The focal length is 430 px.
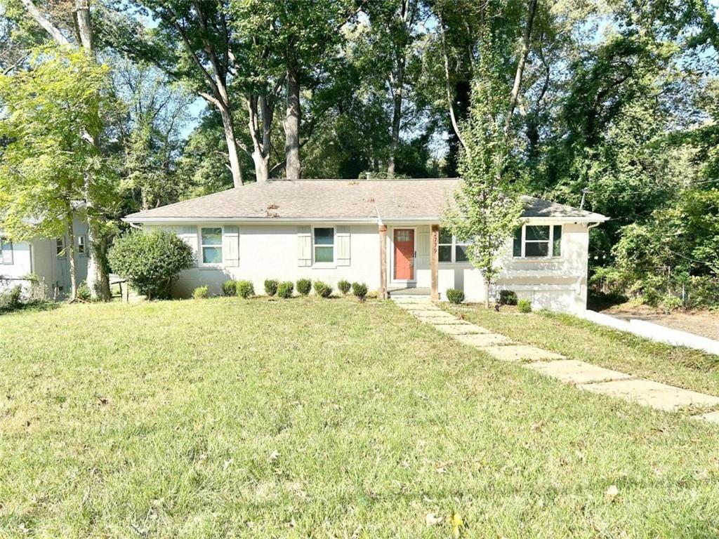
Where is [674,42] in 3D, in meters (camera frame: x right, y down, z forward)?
(11.82, -8.52, 15.98)

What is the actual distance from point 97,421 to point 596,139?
19202 millimetres

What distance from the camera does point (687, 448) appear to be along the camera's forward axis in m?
3.32

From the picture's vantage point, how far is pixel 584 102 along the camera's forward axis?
17391mm

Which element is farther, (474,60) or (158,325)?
(474,60)

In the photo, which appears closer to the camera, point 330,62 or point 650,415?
point 650,415

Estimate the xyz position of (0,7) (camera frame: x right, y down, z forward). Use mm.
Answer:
(-15412, -11254, 18281)

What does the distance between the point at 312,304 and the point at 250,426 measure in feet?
25.7

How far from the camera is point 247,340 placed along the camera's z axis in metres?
7.13

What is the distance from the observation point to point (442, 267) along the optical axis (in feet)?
45.0

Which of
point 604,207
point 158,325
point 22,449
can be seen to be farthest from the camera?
point 604,207

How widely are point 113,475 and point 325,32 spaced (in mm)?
19606

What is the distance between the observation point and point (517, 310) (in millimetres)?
12602

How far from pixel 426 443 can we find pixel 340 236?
1067cm

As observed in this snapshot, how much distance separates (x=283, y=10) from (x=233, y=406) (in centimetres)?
1832

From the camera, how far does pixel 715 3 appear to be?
45.5 ft

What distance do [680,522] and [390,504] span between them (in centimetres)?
164

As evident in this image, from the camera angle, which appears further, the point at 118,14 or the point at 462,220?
the point at 118,14

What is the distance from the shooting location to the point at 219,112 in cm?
2456

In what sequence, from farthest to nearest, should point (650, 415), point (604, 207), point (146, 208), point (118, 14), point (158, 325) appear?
1. point (146, 208)
2. point (118, 14)
3. point (604, 207)
4. point (158, 325)
5. point (650, 415)

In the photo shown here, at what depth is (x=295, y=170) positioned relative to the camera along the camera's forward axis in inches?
804

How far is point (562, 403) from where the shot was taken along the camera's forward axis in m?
4.35

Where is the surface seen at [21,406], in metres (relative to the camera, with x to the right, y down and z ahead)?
(-3.36, 1.36, 4.23)
